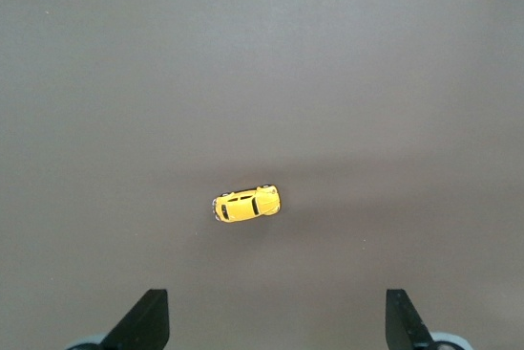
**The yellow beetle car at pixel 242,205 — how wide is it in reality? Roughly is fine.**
Close to 4 centimeters.

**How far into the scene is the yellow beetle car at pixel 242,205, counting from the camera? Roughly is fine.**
Depth: 60 centimeters.

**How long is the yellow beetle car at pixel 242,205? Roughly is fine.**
close to 11 centimeters

